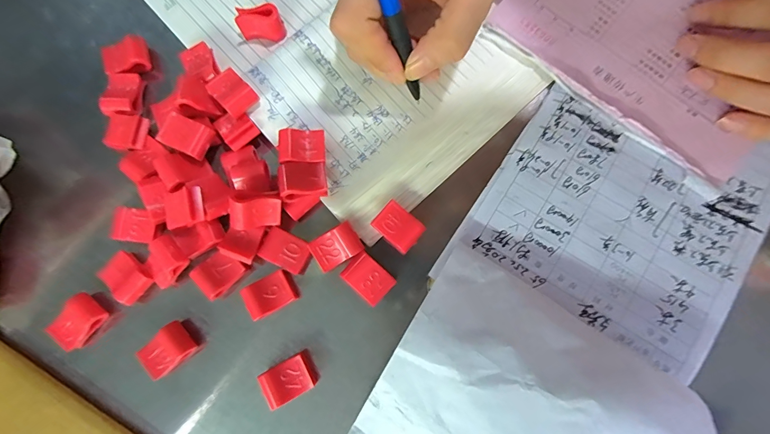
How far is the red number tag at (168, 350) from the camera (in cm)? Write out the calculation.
Edge pixels: (143, 368), (189, 332)
True size ≈ 3.3 cm
Size in pixels = √((189 − 143)² + (368 − 332)²) = 58 px
Focal length ≈ 380 px
Depth = focal length × true size ÷ size in pixels = 380 × 3.3 ÷ 58 = 21.6 cm
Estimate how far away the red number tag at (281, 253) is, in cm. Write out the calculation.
Edge pixels: (263, 239), (309, 262)
True size ≈ 3.0 cm
Size in pixels = √((309 − 263)² + (262 − 239)²) = 51 px
Depth = focal length × true size ÷ size in pixels = 380 × 3.0 ÷ 51 = 22.4 cm
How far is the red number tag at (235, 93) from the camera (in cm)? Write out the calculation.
Edge pixels: (216, 76), (249, 109)
True size ≈ 2.8 cm
Size in pixels = √((249 − 216)² + (109 − 76)²) = 47 px
Depth = focal length × true size ÷ size in pixels = 380 × 2.8 ÷ 47 = 22.6 cm
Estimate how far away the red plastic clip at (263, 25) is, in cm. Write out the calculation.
Edge pixels: (235, 22), (283, 23)
True size ≈ 3.1 cm
Size in pixels = √((283 − 235)² + (23 − 22)²) = 48 px
Depth = focal length × true size ÷ size in pixels = 380 × 3.1 ÷ 48 = 24.5 cm
